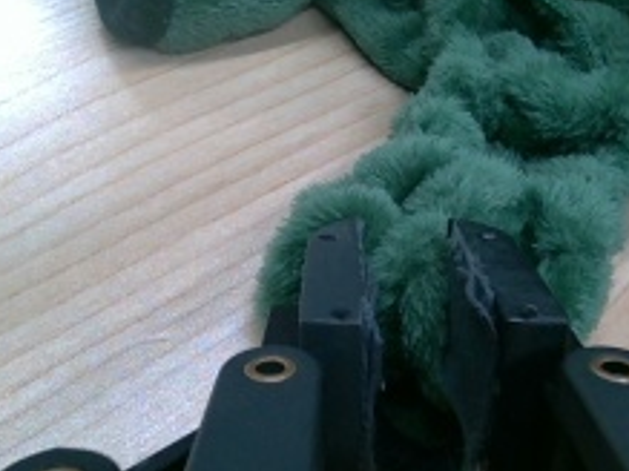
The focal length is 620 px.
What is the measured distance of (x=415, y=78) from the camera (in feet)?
0.54

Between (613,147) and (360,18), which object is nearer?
(613,147)

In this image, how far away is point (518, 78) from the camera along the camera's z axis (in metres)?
0.13

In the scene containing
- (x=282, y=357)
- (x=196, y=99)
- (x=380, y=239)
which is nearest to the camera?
(x=282, y=357)

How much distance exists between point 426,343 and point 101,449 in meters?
0.05

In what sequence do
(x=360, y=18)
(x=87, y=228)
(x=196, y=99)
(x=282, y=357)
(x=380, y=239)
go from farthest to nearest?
(x=360, y=18)
(x=196, y=99)
(x=87, y=228)
(x=380, y=239)
(x=282, y=357)

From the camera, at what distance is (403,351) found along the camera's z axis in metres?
0.09

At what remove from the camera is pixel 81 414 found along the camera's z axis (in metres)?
0.10

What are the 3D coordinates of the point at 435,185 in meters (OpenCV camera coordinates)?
(0.020, -0.008, 0.103)

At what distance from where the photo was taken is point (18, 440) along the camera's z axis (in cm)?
9.8

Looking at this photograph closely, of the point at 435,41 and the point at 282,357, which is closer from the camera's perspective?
the point at 282,357

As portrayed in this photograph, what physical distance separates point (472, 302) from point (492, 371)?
0.43 inches

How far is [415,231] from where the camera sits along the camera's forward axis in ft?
0.32

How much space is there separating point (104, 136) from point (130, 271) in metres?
0.04

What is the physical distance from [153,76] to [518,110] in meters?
0.09

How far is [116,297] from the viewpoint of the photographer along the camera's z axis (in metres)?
0.12

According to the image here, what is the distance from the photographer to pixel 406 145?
0.11 m

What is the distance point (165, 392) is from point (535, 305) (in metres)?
0.07

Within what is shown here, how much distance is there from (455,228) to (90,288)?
67mm

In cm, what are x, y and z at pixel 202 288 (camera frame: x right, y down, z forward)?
(-2.1, 1.0, 12.0)

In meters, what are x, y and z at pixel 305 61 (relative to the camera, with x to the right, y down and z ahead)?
(-0.002, -0.046, 0.168)

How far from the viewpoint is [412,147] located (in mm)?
111

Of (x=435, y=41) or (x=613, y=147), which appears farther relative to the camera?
(x=435, y=41)
